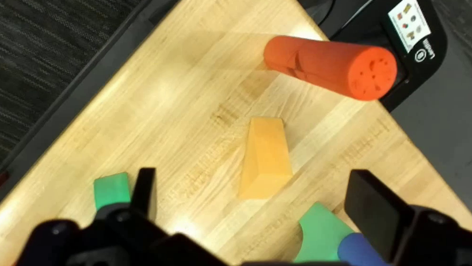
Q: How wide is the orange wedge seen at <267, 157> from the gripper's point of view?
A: 5.4 cm.
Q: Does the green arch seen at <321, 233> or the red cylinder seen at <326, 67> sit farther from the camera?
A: The green arch.
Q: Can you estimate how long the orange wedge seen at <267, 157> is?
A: 9.7 cm.
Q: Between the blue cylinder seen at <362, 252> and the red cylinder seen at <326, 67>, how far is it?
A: 20.3 cm.
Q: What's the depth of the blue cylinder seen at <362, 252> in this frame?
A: 35.0 cm.
